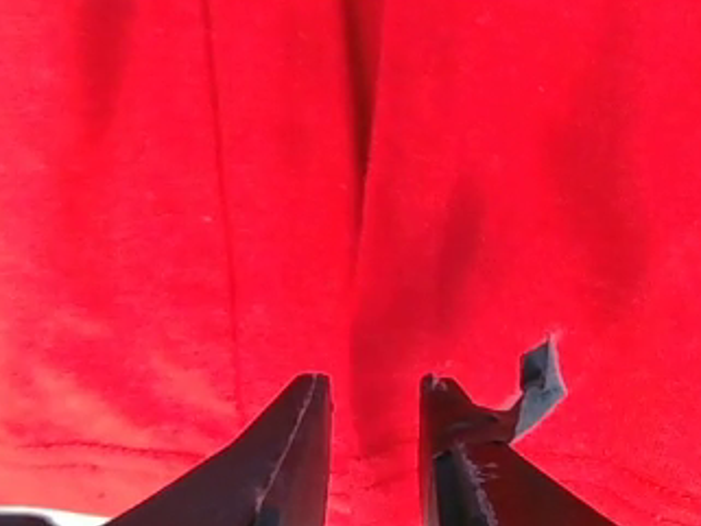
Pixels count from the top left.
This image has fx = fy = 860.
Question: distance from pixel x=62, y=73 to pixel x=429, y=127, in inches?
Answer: 2.4 inches

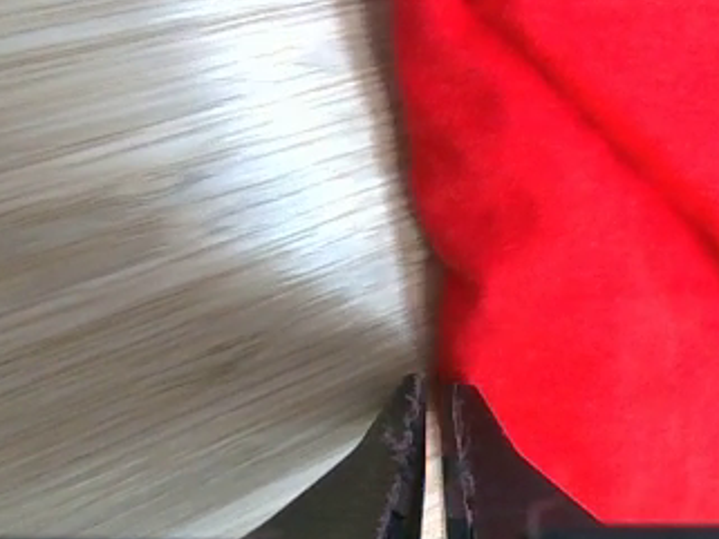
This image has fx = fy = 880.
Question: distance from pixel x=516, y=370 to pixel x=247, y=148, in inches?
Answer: 2.5 inches

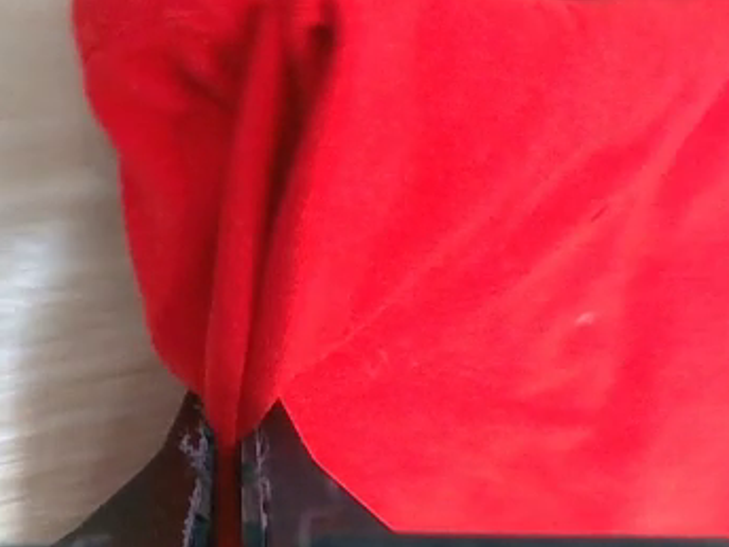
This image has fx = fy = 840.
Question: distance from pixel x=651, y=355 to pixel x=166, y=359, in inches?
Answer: 6.0 inches

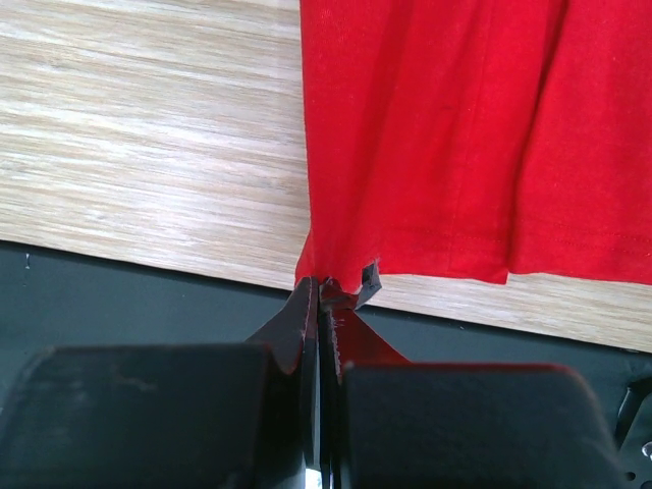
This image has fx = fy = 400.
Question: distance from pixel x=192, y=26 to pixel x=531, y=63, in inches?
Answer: 5.8 inches

